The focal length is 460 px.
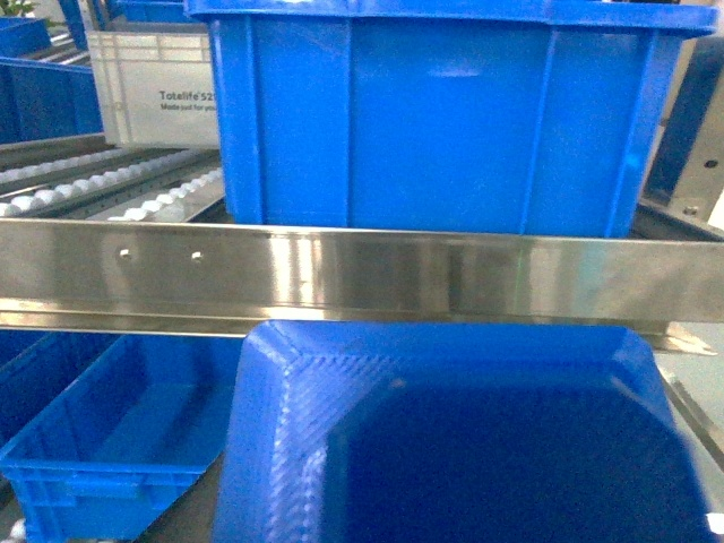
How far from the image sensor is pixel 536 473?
0.061 meters

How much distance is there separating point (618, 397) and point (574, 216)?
318mm

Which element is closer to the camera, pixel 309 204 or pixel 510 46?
pixel 510 46

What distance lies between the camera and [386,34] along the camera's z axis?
300mm

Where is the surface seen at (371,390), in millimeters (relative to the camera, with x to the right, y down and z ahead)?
(0, 15, 65)

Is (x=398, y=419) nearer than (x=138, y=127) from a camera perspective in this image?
Yes

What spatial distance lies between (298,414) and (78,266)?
36.5 centimetres

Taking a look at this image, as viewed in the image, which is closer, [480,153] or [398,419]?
[398,419]

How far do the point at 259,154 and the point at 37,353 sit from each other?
0.847 metres

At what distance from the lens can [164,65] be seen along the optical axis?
0.906 m

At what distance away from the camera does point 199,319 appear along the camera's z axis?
37.6 cm

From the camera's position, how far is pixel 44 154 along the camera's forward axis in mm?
828

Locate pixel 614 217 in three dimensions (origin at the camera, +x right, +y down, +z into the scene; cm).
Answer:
(18.5, -5.0, 34.8)

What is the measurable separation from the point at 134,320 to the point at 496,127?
1.059 ft

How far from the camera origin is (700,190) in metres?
0.461

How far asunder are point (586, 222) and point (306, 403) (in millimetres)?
339

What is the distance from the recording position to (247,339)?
0.085m

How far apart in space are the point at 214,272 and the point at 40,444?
0.574 metres

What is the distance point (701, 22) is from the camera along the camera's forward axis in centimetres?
29.0

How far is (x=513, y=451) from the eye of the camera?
6.1 centimetres

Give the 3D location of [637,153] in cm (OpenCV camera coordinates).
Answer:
(19.2, -9.4, 33.0)

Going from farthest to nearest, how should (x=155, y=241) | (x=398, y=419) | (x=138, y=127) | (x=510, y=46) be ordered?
(x=138, y=127) > (x=155, y=241) > (x=510, y=46) > (x=398, y=419)

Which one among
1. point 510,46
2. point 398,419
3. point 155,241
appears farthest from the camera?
point 155,241
